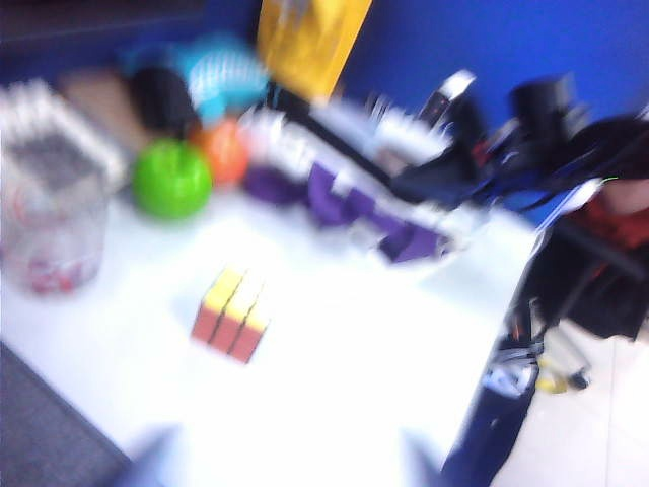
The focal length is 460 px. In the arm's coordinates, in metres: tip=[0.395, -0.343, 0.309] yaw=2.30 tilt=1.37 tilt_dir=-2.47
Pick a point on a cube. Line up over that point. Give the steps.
Cube: at (231, 316)
Where the gripper would land: below the image
Error right in the image ≈ -0.017 m
Error up in the image ≈ 0.195 m
Image right, in the arm's axes = (cos(yaw), sin(yaw)) = (cos(2.30), sin(2.30)) = (-0.666, 0.746)
Image up, in the arm's axes = (-sin(yaw), cos(yaw)) = (-0.746, -0.666)
Move = error right * image right + error up * image up = -0.017 * (-0.666, 0.746) + 0.195 * (-0.746, -0.666) = (-0.134, -0.143) m
Target = tip + move = (0.395, -0.343) + (-0.134, -0.143) = (0.261, -0.486) m
Length of the move = sqrt((-0.134)^2 + (-0.143)^2) = 0.196 m
Already lined up (within 0.02 m)? 0.196 >= 0.02, so no
